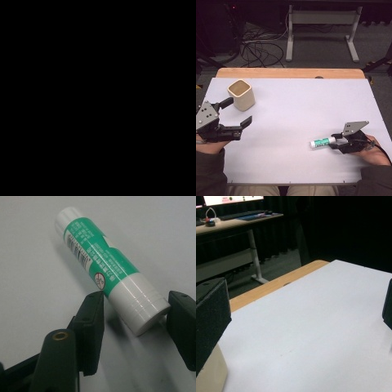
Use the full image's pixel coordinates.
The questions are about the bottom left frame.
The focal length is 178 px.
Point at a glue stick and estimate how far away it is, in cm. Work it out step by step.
Location: (109, 279)
Edge pixels: (94, 280), (122, 253)
Apparent size = √((122 - 94)² + (280 - 253)²) = 39 px
True size ≈ 2.0 cm
Depth = focal length · true size / apparent size = 178 · 2.0 / 39 = 9.1 cm
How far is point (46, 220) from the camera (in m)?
0.152
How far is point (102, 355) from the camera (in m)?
0.100
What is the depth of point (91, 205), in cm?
16.2
